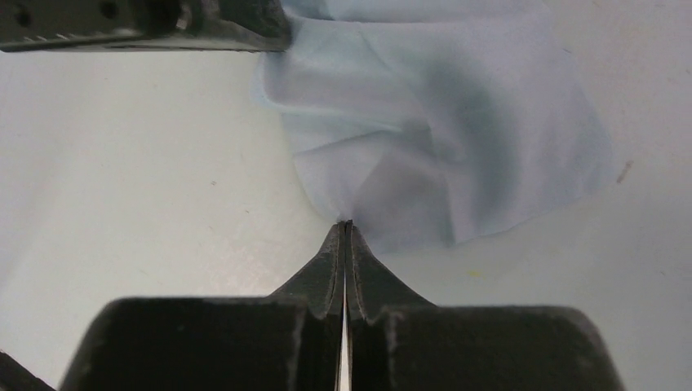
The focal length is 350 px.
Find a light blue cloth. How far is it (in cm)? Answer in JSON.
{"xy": [450, 142], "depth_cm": 14.7}
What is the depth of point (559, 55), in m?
0.143
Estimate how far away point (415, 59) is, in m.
0.143
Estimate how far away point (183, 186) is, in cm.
15.8
